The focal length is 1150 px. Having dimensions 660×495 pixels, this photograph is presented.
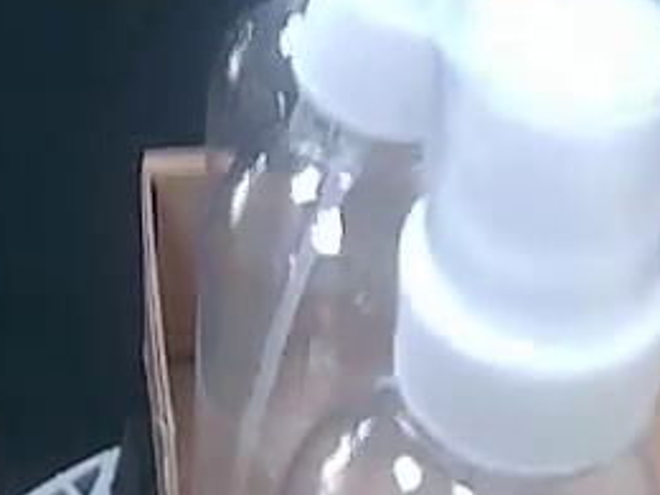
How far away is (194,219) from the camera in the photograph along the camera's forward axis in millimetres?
234

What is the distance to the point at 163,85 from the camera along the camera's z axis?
358 millimetres

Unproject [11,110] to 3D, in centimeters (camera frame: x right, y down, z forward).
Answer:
(-9.3, -4.0, 33.4)

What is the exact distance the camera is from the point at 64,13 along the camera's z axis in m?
0.39

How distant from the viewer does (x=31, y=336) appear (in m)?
0.26

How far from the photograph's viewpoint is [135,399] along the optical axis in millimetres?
252

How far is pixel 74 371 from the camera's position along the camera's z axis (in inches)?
10.04

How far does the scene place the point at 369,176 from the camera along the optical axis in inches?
5.75

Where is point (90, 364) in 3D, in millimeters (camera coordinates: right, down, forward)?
(-54, 26, 258)

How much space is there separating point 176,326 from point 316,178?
0.335 ft

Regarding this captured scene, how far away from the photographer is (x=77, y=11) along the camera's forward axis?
1.273 feet

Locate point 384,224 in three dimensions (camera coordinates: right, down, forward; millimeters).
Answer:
(7, -3, 148)

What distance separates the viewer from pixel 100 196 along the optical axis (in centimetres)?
30.8
